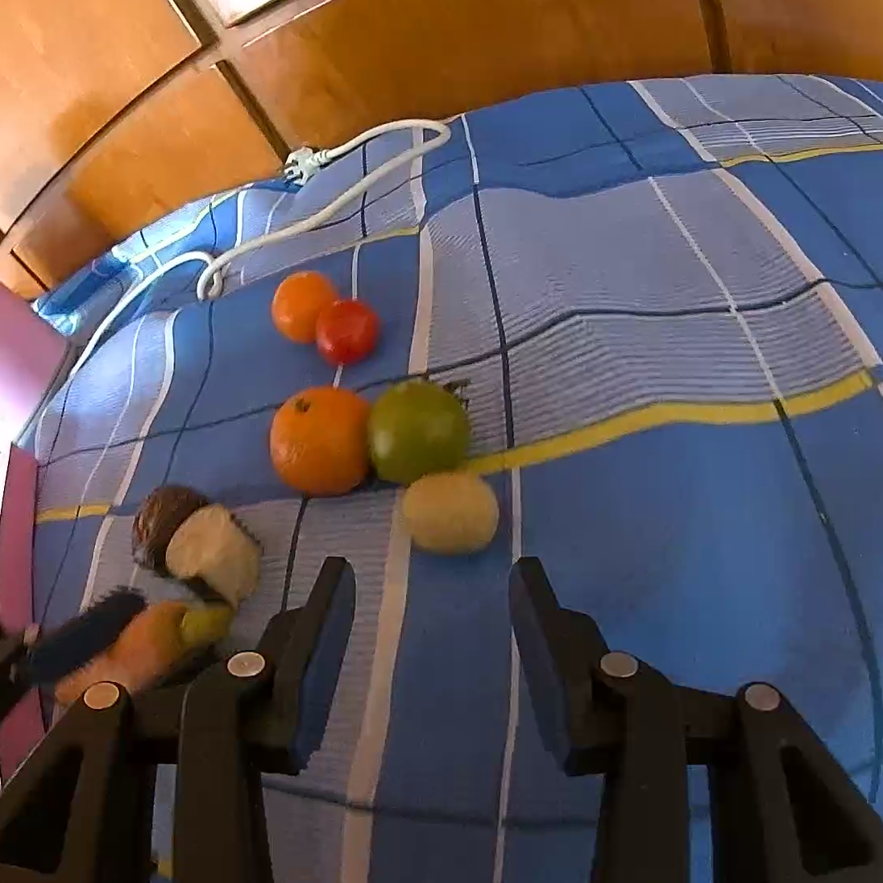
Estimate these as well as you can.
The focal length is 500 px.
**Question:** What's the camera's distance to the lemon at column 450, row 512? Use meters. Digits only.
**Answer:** 0.136

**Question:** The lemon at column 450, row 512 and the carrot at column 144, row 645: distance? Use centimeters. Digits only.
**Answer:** 10.6

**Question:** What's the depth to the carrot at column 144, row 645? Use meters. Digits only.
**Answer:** 0.127

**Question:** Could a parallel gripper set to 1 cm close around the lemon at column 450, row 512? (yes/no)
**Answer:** No

